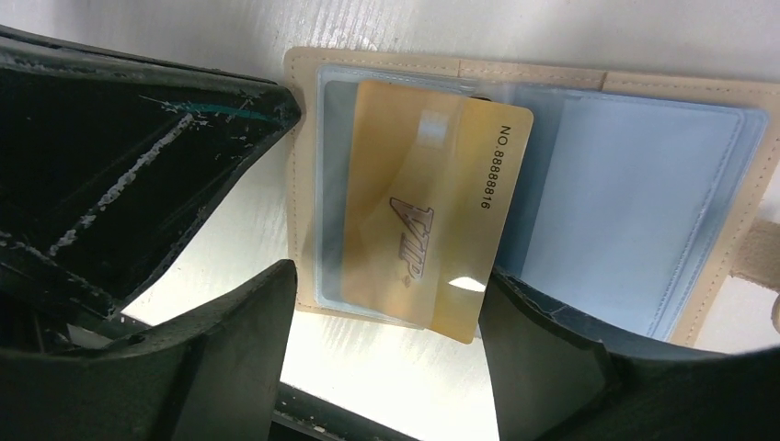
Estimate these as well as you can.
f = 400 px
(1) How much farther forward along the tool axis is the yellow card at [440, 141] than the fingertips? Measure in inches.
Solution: about 0.7 in
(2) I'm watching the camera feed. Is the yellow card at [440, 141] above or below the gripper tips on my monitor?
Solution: above
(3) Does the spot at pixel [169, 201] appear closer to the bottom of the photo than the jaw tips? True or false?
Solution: false
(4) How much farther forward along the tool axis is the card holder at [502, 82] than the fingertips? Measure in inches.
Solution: about 1.4 in
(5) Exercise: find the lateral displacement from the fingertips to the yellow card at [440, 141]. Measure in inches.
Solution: right 0.7 in
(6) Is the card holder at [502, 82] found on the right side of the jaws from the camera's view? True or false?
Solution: true
